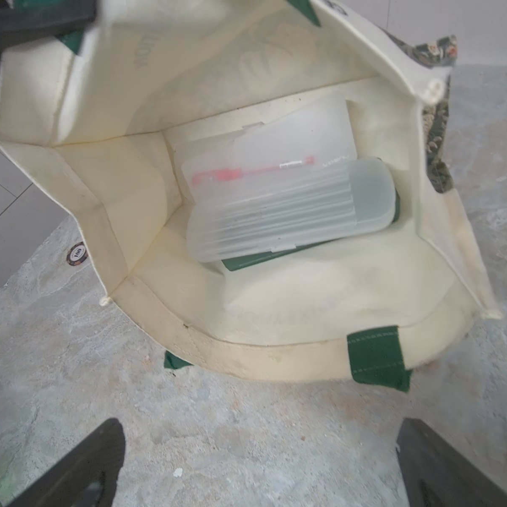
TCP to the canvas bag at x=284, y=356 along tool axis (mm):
130
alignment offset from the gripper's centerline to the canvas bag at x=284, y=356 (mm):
18 to the right, 93 down
